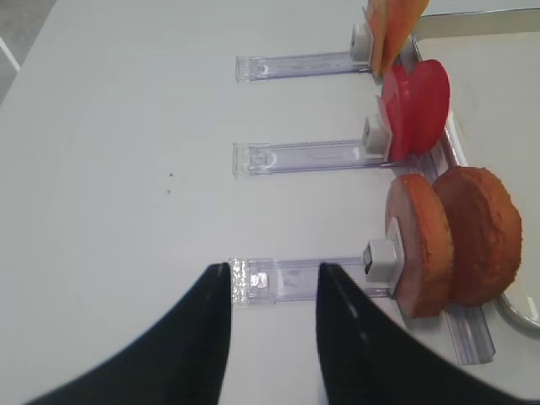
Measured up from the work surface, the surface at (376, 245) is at four centimetres.
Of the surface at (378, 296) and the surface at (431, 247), the surface at (431, 247) is higher.
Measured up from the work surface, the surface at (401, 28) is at seven centimetres.
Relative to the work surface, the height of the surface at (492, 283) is seven centimetres.
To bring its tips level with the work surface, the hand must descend twenty centimetres.
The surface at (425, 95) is seven centimetres above the work surface.
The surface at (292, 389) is zero centimetres above the work surface.
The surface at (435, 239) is nine centimetres above the work surface.
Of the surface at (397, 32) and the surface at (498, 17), the surface at (397, 32) is higher.
